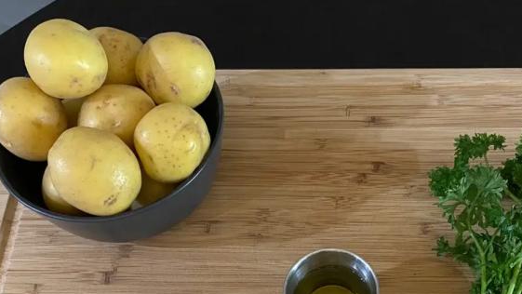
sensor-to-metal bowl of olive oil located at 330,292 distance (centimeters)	67.0
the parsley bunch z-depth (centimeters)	64.5
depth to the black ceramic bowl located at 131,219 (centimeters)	63.9
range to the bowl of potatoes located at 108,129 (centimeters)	62.5
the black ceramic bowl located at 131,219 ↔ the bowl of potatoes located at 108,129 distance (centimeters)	5.9
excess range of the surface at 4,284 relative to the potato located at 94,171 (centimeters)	9.1
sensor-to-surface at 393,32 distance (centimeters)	84.9
